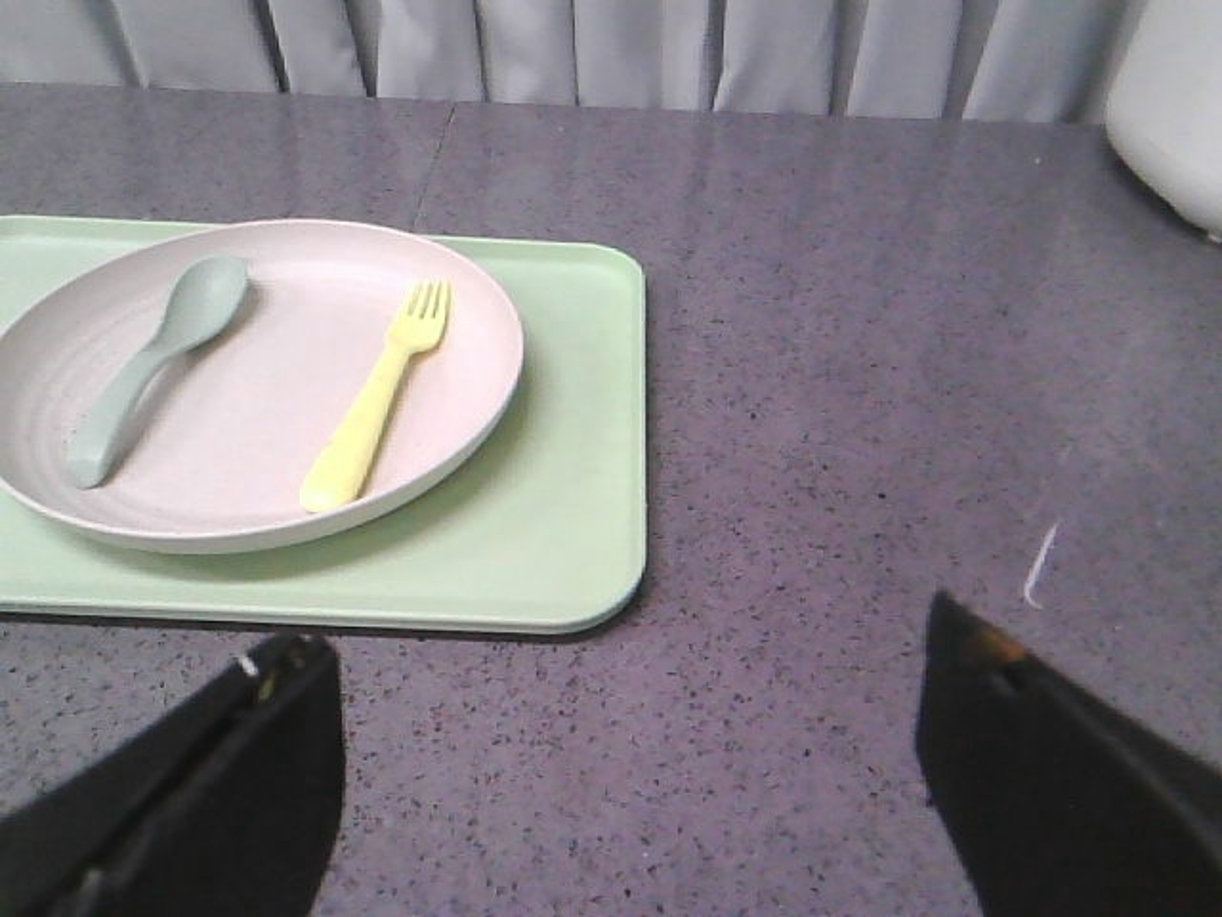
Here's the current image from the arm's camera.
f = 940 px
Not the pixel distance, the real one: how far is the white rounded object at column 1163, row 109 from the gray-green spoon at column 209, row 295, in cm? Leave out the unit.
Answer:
54.8
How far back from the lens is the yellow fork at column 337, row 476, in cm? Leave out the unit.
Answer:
37.9
